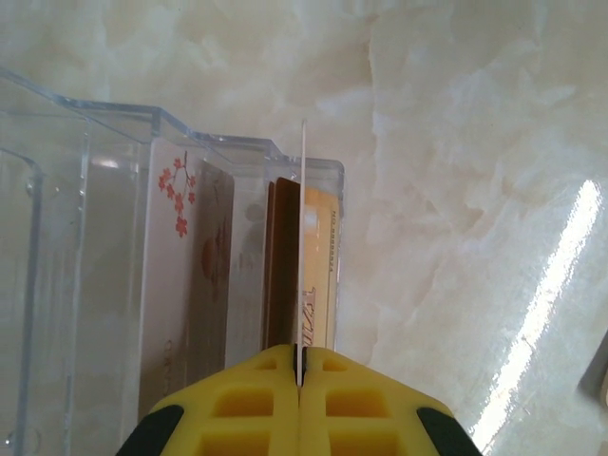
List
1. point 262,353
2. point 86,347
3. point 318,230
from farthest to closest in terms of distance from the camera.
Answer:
point 86,347 → point 318,230 → point 262,353

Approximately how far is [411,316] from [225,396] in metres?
0.110

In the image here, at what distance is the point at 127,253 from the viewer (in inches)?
6.23

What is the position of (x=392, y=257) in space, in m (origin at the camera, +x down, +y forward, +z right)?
(0.012, 0.161, 0.041)

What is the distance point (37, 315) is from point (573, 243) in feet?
0.766

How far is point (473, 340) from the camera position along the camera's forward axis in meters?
0.160

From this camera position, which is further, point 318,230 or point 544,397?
point 544,397

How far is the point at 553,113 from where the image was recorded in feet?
0.538

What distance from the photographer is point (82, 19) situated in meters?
0.161

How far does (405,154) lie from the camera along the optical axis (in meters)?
0.162

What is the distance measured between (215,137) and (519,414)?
0.177 meters

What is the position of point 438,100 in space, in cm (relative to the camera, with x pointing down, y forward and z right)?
(-5.8, 16.3, 6.2)

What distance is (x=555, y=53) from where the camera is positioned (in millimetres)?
165

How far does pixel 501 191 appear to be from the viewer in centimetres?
16.3

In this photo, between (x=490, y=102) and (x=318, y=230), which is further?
(x=490, y=102)

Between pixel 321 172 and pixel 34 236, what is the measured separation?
0.412ft

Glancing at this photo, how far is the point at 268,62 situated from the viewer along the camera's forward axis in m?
0.162

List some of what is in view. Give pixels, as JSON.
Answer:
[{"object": "clear compartmented box", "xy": [95, 237]}]
